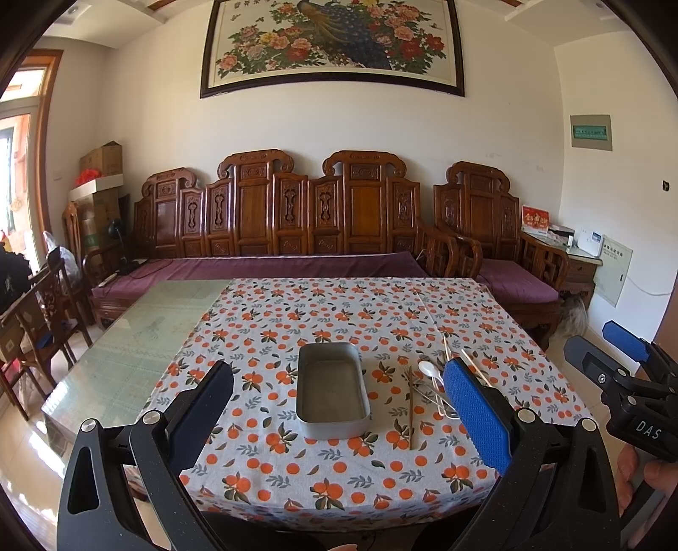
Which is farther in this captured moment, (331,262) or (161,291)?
(331,262)

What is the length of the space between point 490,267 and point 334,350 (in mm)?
1260

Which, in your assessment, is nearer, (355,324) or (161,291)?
(355,324)

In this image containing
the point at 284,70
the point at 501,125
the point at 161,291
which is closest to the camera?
the point at 161,291

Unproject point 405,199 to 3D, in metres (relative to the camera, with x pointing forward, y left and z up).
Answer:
(1.532, -0.421, 0.555)

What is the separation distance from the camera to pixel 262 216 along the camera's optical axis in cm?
155.6

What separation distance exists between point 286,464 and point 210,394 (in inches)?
13.70

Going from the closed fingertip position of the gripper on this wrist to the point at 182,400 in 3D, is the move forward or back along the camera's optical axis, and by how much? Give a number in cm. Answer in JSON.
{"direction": "back", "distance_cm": 5.4}

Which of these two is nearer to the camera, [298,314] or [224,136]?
[298,314]

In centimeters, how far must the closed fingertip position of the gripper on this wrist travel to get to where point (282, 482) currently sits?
32.9

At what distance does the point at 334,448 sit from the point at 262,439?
12.5 centimetres

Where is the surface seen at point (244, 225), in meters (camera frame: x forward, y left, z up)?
(1.568, 0.606, 0.406)

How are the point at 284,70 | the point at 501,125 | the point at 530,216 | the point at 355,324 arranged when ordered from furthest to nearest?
the point at 530,216, the point at 501,125, the point at 284,70, the point at 355,324

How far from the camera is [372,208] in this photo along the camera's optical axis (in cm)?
154.8

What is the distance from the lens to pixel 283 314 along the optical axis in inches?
29.68

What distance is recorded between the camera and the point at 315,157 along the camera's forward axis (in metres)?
1.499

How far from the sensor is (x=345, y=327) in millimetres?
701

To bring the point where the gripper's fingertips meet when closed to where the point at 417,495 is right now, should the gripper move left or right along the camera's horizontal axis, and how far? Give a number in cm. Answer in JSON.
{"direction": "right", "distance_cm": 11.7}

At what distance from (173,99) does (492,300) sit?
2.311 m

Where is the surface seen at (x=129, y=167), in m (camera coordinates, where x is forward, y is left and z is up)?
(1.425, 1.691, 0.976)

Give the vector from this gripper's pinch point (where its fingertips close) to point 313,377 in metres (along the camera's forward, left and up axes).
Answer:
(0.398, 0.052, -0.153)

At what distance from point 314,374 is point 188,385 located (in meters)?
0.287

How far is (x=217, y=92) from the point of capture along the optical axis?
1255mm

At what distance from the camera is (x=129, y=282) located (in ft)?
3.921

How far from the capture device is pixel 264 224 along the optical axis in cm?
156.6

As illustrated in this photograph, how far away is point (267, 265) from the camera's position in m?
1.421

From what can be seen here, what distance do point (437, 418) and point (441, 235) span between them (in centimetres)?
94.0
